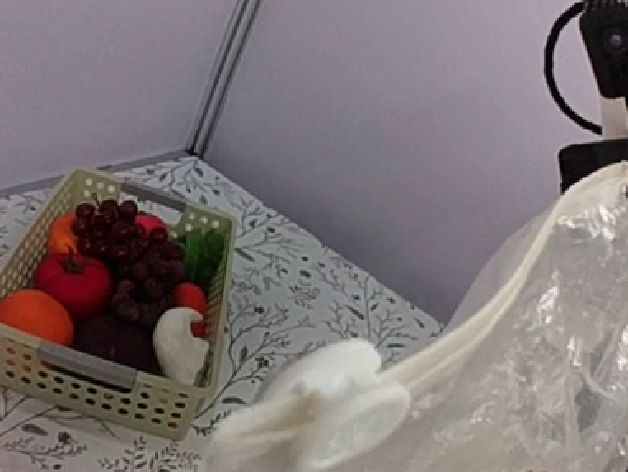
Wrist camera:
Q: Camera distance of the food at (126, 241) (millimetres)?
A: Around 538 millimetres.
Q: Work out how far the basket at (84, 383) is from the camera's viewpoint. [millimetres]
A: Around 424 millimetres.
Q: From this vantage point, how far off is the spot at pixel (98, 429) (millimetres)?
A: Around 443 millimetres.
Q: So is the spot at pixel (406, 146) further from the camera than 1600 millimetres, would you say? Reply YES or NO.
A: NO.
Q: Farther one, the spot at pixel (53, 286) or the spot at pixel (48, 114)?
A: The spot at pixel (48, 114).
